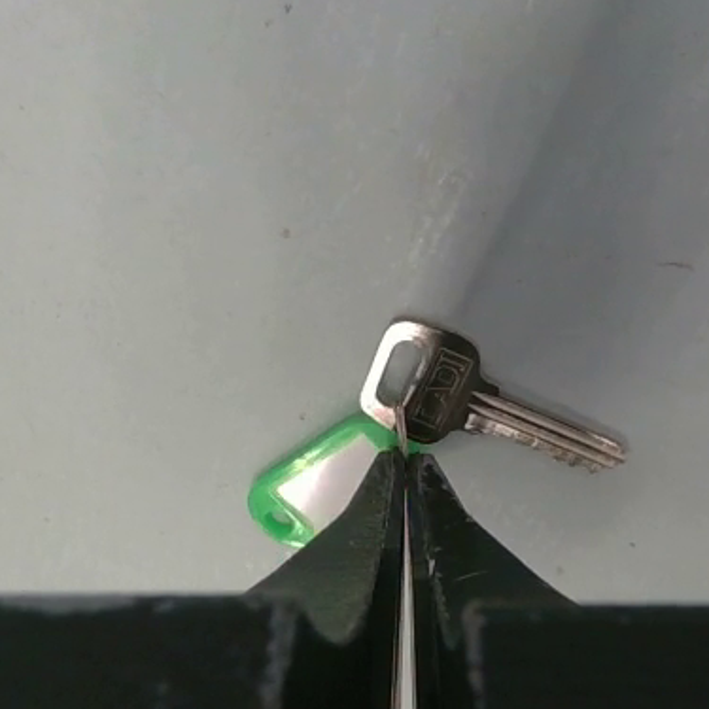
Input: If you sort the green tag located at (311,486) and the silver key located at (449,396) by negative x ascending, which is at index 0, the silver key located at (449,396) or the green tag located at (311,486)?
[1] the green tag
[2] the silver key
Output: 2
Input: Which horizontal direction in the camera image points from the green tag located at (311,486) toward the silver key located at (449,396): right or left?
[1] left
[2] right
Output: 2
